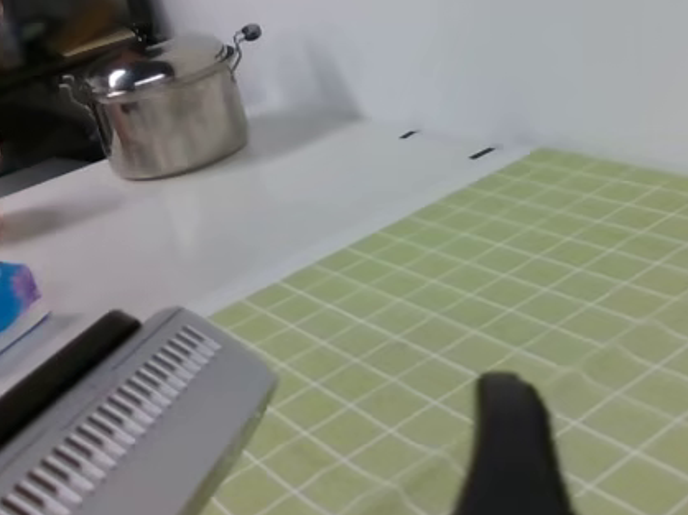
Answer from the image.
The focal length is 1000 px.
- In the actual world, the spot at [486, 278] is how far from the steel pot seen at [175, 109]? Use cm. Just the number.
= 63.1
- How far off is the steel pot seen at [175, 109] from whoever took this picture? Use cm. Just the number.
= 132.0
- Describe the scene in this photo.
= A shiny metal pot sits on a white surface at the upper left, next to a green area marked with light lines. A grey gripper part with a ridged strip reaches in from the lower left, and a blurry black part shows at the bottom. Part of a blue and purple item is visible at the left edge, and a plain white wall is behind everything.
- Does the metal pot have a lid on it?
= Yes, it does.
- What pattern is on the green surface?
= It has a grid of pale lines that form squares.
